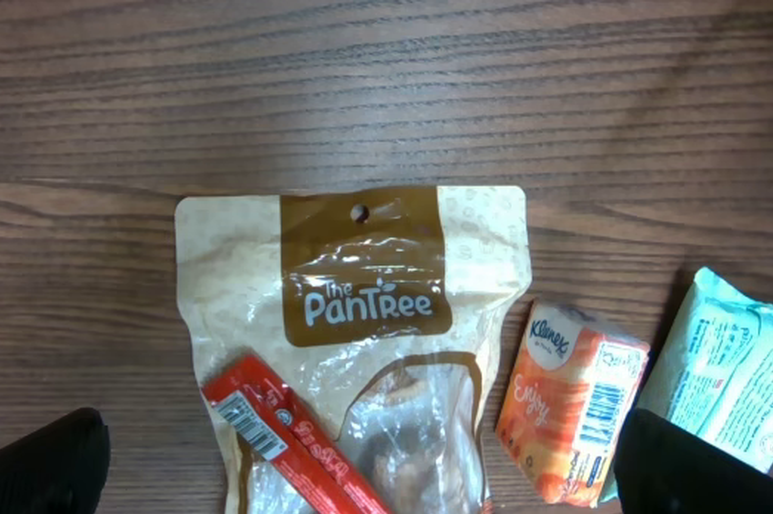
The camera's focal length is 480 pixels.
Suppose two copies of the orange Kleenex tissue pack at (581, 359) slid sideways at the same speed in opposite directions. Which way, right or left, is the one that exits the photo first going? right
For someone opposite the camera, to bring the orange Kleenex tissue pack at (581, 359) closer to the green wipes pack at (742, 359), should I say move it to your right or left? left
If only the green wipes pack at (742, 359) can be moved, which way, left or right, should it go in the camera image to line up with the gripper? left
